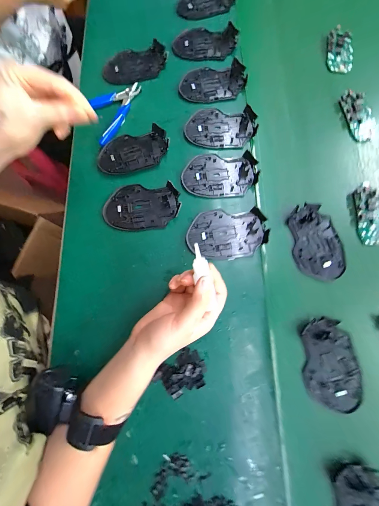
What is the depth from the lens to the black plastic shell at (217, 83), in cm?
39.0
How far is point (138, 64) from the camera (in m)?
0.399
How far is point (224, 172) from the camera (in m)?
0.344
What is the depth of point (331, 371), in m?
0.292
